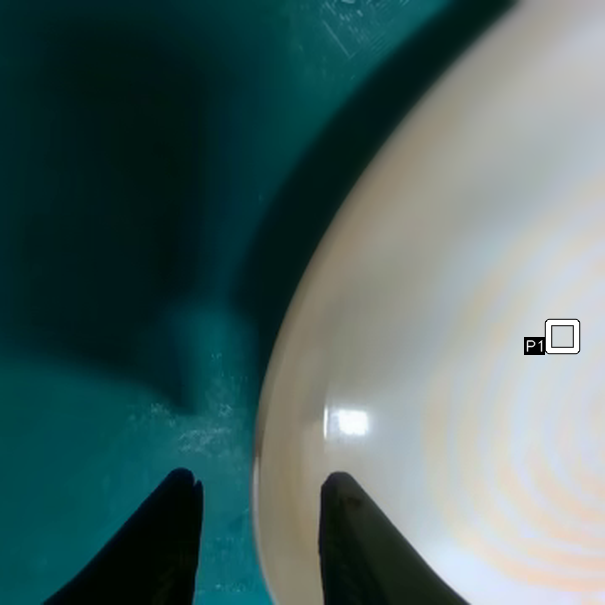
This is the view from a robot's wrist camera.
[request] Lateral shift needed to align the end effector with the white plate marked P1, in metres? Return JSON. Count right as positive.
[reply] {"right_m": 0.057}
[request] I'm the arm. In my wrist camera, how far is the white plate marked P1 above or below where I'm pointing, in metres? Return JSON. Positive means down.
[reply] {"down_m": -0.022}
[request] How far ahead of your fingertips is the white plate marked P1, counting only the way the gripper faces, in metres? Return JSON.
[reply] {"result_m": 0.018}
